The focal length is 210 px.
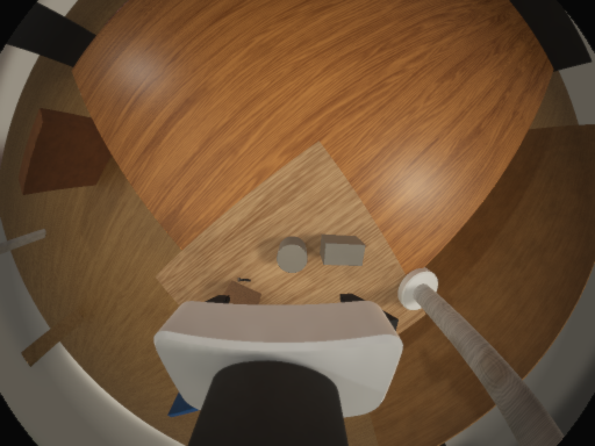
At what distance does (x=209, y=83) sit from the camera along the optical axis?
11.79 inches

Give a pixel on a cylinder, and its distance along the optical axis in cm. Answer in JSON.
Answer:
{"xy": [292, 254], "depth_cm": 31.2}

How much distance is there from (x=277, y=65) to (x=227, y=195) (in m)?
0.24

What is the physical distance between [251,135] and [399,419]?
0.73 metres

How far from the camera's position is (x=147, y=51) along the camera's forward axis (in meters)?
0.27

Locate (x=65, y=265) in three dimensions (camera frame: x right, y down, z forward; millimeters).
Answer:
(-2394, 438, 1219)

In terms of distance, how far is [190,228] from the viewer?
1.154 feet

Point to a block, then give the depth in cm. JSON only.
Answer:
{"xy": [342, 250], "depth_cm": 30.6}

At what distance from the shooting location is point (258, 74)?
299 mm

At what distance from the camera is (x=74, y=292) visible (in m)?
1.28

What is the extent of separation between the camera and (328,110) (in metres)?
0.31

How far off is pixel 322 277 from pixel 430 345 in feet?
1.45

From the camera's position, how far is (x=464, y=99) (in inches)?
11.83

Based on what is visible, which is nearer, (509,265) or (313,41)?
(313,41)

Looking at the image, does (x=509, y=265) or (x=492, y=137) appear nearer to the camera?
(x=492, y=137)

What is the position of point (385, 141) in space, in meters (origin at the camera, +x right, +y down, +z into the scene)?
(0.150, -0.140, 0.324)

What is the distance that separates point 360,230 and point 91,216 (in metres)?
1.91

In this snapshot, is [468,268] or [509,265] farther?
[468,268]

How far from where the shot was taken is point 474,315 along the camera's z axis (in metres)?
0.42
